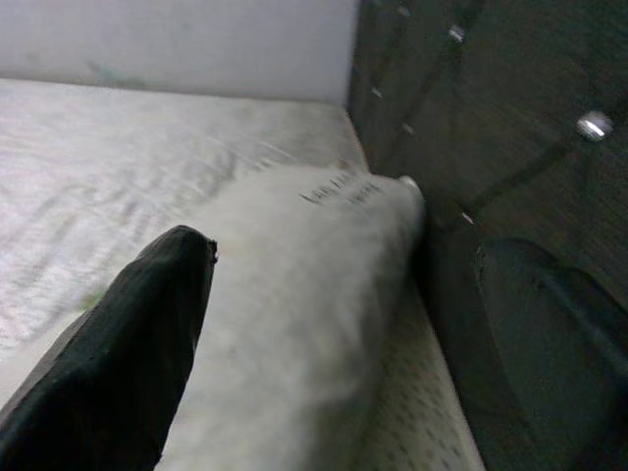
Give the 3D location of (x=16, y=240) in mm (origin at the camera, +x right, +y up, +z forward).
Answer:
(-488, -22, 645)

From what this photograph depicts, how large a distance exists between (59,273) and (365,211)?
0.463 metres

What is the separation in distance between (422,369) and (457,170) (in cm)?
25.3

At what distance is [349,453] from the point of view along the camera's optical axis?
13.14 inches

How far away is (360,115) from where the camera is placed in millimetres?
1089

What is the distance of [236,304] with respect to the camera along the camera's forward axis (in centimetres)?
35.6

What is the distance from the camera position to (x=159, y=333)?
0.228 ft

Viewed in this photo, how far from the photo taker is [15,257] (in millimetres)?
615

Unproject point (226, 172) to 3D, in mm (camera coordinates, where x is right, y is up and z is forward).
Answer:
(-208, 124, 902)

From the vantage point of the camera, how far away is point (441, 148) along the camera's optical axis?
1.837 feet

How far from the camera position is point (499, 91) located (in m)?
0.418

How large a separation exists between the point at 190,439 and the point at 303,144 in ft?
2.832

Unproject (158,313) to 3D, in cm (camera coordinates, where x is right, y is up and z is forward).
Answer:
(-2.8, -1.5, 6.9)

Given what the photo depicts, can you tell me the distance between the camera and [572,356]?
6.7 centimetres

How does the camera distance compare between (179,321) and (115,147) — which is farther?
(115,147)

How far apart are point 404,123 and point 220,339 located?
527mm

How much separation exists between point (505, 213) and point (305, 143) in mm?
728

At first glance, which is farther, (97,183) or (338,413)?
(97,183)

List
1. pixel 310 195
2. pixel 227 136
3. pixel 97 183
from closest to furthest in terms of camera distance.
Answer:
1. pixel 310 195
2. pixel 97 183
3. pixel 227 136

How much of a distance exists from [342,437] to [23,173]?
33.25 inches

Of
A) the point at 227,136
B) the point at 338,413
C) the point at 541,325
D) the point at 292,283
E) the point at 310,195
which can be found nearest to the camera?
the point at 541,325

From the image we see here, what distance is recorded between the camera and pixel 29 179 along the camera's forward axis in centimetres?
80.4

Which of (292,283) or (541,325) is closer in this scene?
(541,325)
